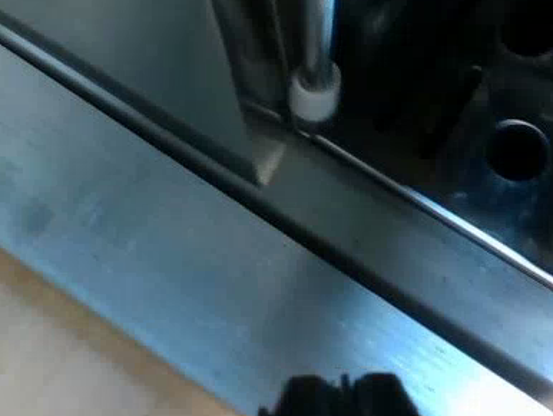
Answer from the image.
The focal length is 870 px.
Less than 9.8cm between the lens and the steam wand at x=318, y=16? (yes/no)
No
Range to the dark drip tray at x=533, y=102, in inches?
Roughly 10.2in
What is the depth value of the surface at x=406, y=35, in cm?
Roughly 26.7cm
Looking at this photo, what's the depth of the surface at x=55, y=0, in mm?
Roughly 235mm
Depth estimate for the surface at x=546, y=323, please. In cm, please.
Roughly 24.3cm
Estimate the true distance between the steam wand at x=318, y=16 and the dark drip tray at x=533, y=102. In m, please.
Roughly 0.100m
